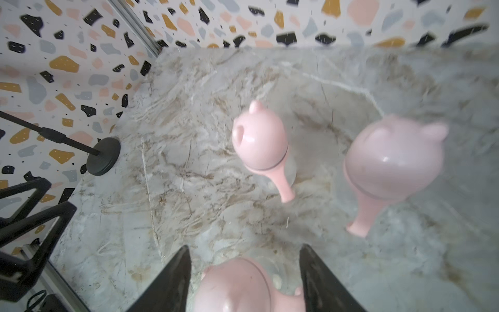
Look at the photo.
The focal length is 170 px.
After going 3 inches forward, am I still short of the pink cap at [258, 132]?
Yep.

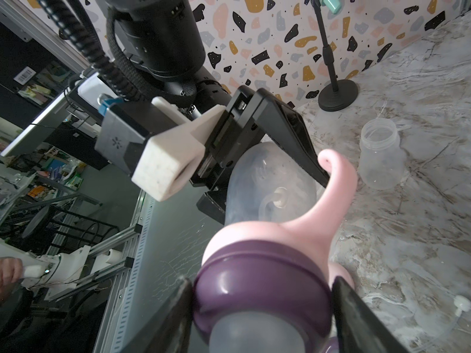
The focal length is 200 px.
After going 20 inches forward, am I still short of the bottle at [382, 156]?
Nope.

